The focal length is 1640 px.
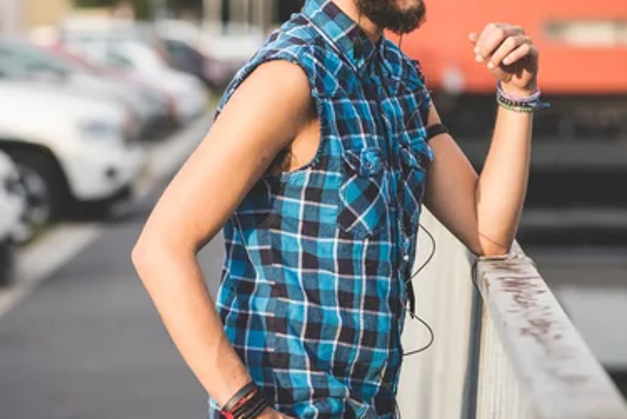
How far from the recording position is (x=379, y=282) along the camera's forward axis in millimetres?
2576

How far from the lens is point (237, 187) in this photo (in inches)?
95.7

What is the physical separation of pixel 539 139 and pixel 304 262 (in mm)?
38815

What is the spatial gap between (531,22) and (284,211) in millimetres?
40681

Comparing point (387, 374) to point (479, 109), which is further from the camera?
point (479, 109)

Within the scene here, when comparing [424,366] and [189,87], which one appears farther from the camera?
[189,87]

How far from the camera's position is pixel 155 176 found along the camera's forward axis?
20.1 meters

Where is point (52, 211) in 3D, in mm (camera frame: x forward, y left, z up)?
(14350, 2291, -16)

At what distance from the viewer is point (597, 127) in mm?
43175

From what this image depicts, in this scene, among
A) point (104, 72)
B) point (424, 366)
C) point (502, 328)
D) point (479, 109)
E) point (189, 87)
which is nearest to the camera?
point (502, 328)

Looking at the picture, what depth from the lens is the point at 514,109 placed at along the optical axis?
2961 millimetres

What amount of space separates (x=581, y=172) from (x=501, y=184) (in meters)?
39.1

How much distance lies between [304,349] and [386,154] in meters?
0.34

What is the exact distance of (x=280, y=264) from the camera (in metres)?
2.55

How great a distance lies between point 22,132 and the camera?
13.3m

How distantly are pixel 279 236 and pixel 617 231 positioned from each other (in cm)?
4020

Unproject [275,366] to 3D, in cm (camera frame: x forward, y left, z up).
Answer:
(256, 6, -24)

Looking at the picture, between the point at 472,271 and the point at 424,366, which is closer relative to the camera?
the point at 472,271

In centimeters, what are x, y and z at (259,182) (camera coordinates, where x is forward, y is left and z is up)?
(255, 8, 4)

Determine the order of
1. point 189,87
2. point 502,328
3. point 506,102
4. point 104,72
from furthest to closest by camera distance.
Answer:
point 189,87 → point 104,72 → point 506,102 → point 502,328

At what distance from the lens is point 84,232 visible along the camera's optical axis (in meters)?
14.4

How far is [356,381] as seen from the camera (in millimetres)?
2576

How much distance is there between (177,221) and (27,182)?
11.6 metres
